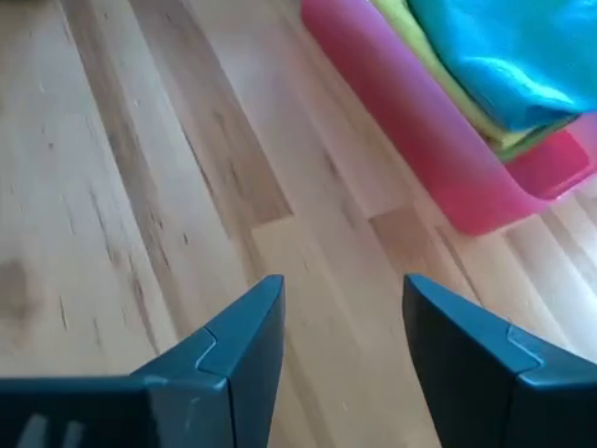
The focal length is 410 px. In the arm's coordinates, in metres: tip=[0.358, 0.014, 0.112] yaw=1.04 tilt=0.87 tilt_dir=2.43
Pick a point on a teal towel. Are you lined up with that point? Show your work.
Teal towel: at (546, 52)
Spot straight below the gripper: (279, 365)
Offset right in the picture ≈ 0.172 m
Offset up in the picture ≈ 0.203 m
Picture right, in the arm's axes = (cos(yaw), sin(yaw)) = (cos(1.04), sin(1.04)) = (0.506, 0.862)
Picture up, in the arm's axes = (-sin(yaw), cos(yaw)) = (-0.862, 0.506)
Move = offset right · picture right + offset up · picture up = 0.172 · (0.506, 0.862) + 0.203 · (-0.862, 0.506) = (-0.088, 0.251) m
Goal = tip + move = (0.358, 0.014) + (-0.088, 0.251) = (0.270, 0.265) m
Length of the move = √((-0.088)² + 0.251²) = 0.266 m
Lined up (within 0.02 m)? 0.266 ≥ 0.02, so no
